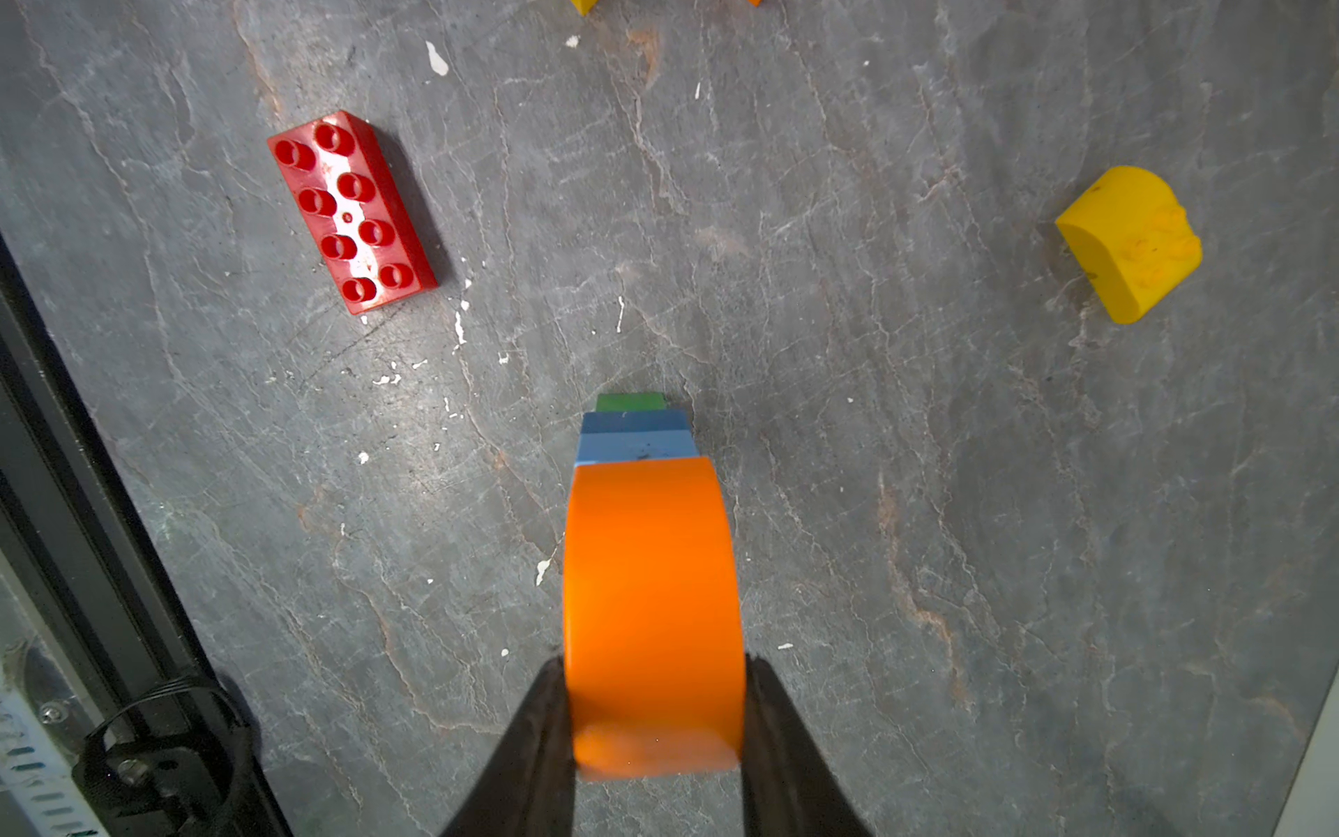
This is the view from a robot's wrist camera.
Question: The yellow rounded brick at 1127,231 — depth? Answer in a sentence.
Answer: From the lens, the yellow rounded brick at 1127,231 is about 20.5 centimetres away.

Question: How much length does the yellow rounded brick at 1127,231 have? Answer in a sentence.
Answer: End to end, the yellow rounded brick at 1127,231 spans about 5.7 centimetres.

